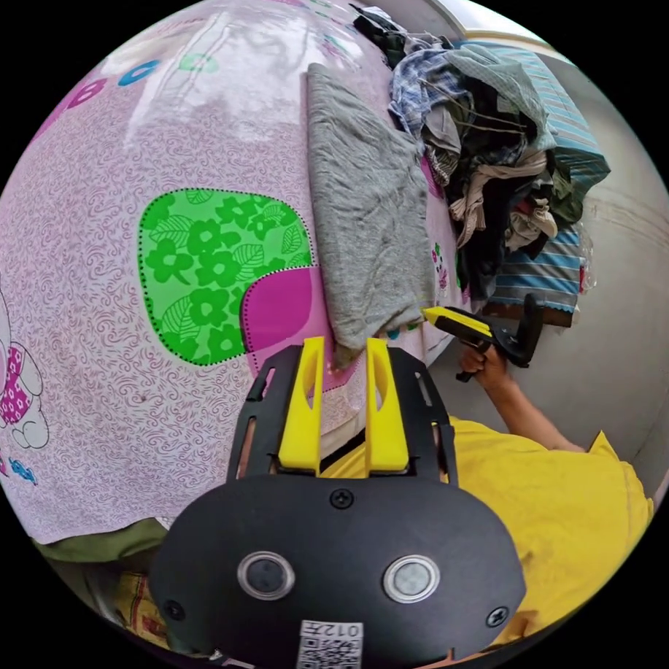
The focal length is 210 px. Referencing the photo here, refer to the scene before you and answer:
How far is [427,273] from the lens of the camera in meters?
0.370

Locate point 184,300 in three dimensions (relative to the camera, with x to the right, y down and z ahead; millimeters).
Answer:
(-110, -26, 127)

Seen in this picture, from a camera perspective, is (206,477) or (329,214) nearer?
(206,477)

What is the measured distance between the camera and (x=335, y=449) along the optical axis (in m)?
0.290

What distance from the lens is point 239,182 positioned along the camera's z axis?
145mm

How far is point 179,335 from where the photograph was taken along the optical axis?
12.4 centimetres

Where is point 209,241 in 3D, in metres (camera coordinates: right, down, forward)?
(-0.098, -0.075, 0.137)

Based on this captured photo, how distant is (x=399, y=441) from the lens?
66 millimetres

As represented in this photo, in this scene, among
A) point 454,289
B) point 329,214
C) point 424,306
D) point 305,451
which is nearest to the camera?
point 305,451

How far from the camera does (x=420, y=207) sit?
0.355m

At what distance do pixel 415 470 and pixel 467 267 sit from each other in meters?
0.889

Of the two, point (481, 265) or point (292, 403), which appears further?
point (481, 265)

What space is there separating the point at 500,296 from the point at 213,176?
5.122ft

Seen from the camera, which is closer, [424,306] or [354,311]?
[354,311]

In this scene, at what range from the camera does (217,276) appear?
5.78 inches

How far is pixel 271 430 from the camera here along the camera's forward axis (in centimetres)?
6.9

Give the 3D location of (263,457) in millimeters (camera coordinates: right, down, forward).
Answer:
(-24, 42, 60)

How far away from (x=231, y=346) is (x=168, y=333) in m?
0.055

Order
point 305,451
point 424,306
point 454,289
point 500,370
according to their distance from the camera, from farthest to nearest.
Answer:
point 454,289, point 424,306, point 500,370, point 305,451

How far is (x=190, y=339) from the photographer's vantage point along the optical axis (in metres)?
0.133

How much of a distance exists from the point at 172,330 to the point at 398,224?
0.354m

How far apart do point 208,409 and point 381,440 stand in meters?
0.145
